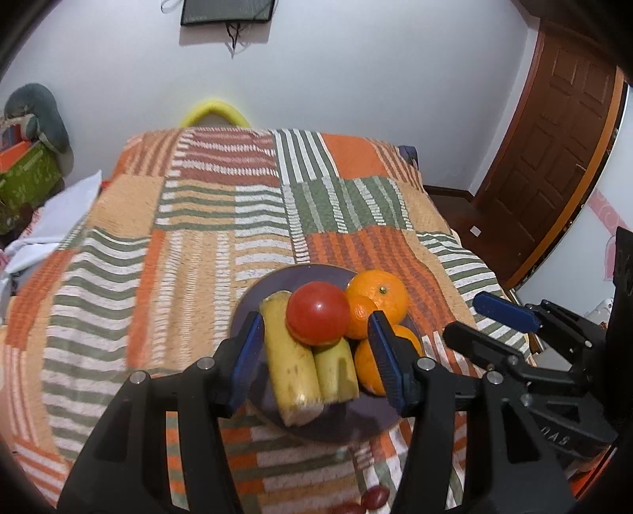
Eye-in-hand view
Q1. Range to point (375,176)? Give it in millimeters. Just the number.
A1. 435

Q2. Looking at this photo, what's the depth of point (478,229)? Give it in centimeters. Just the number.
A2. 160

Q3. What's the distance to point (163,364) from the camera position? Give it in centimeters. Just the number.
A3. 17

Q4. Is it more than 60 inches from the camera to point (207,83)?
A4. No

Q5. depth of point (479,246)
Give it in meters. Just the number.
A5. 1.45

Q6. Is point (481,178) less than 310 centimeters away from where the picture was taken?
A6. Yes

